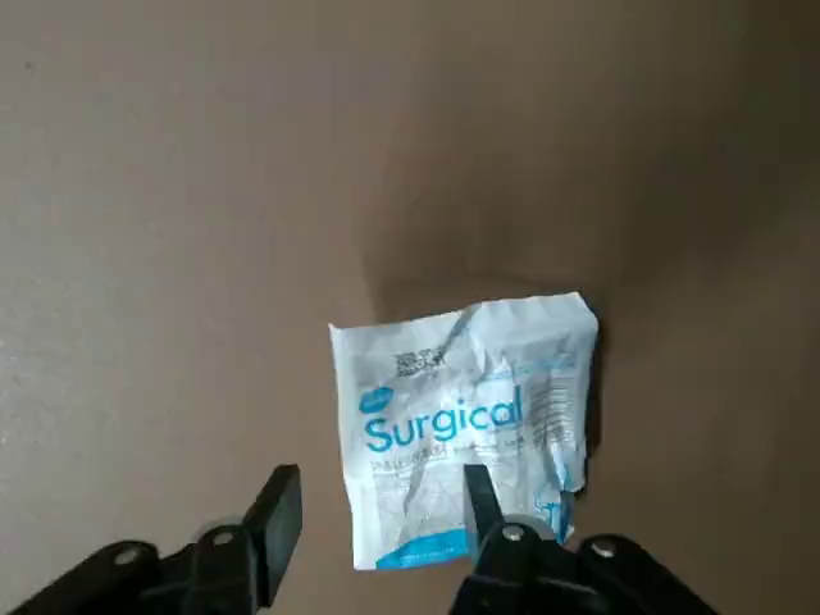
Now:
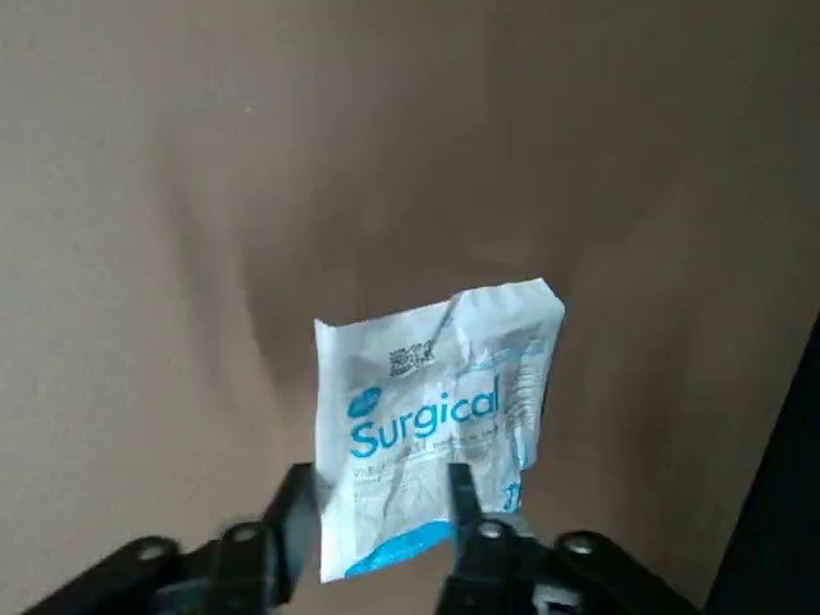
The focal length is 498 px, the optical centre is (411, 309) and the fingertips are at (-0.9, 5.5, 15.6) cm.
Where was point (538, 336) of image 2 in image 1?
[568, 349]
